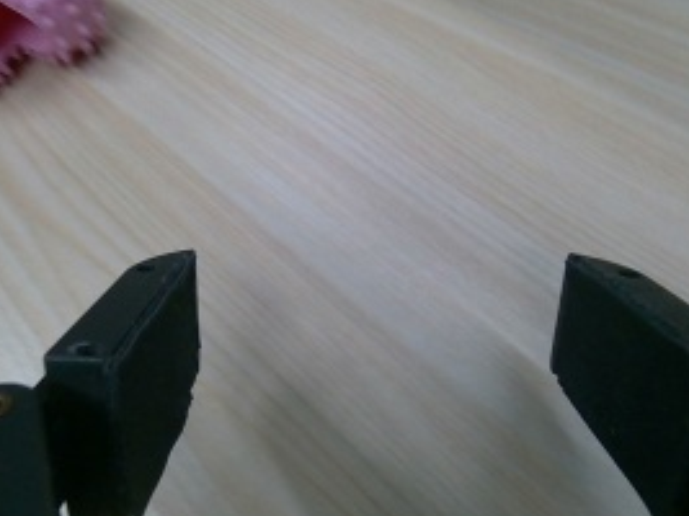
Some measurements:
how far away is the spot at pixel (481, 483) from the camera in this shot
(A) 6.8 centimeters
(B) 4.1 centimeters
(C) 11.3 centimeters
(C)

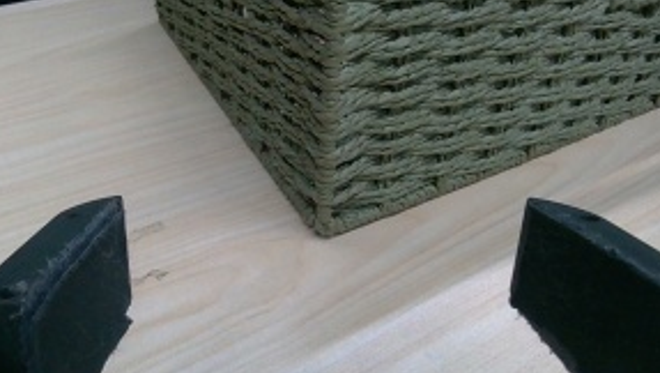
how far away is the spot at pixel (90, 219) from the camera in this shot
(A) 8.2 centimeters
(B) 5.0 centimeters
(A)

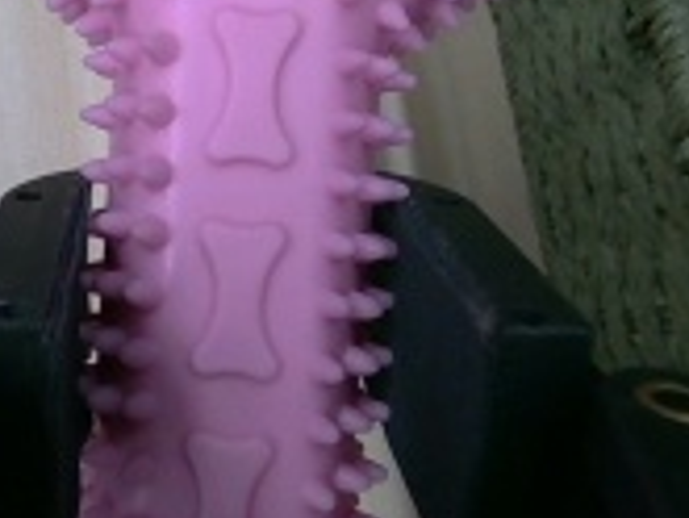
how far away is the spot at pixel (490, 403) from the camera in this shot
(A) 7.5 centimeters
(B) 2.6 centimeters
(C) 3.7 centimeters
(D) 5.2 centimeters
(A)

